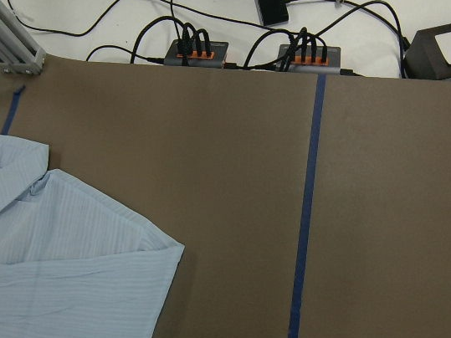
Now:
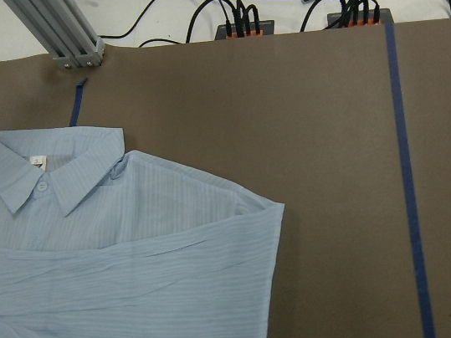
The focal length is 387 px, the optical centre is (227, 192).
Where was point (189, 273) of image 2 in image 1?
[85, 300]
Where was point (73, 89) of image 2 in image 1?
[10, 96]
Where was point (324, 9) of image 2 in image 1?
[279, 38]
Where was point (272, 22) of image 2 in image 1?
[225, 44]
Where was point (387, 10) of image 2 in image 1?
[338, 49]
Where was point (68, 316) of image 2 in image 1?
out of view
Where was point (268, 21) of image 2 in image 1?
[221, 42]
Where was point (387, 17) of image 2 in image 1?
[335, 58]
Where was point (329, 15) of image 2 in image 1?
[281, 46]
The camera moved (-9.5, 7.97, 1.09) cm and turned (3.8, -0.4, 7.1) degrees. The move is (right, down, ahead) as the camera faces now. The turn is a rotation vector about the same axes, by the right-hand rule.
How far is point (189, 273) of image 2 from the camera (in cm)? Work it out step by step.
In image 1: (85, 300)
Lens distortion: small
Corrected for the turn = (85, 300) rotated by (-3.8, 0.4, -7.1) degrees = (101, 345)
Shift in x = 101 - 189 = -88 px
Pixels from centre = 101 - 227 = -126 px
Depth = (focal length * move right - pixels from centre * move ahead) / shift = (387 * (-9.5) - (-126) * 1.09) / (-88) = (-3676.5 - (-137.34)) / (-88) = -3539.16 / (-88) = 40.2 cm
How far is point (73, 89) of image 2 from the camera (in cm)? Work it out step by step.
In image 1: (10, 96)
Lens distortion: small
Corrected for the turn = (10, 96) rotated by (-3.8, 0.4, -7.1) degrees = (8, 150)
Shift in x = 8 - 73 = -65 px
Pixels from centre = 8 - 227 = -219 px
Depth = (focal length * move right - pixels from centre * move ahead) / shift = (387 * (-9.5) - (-219) * 1.09) / (-65) = (-3676.5 - (-238.71)) / (-65) = -3437.79 / (-65) = 52.9 cm
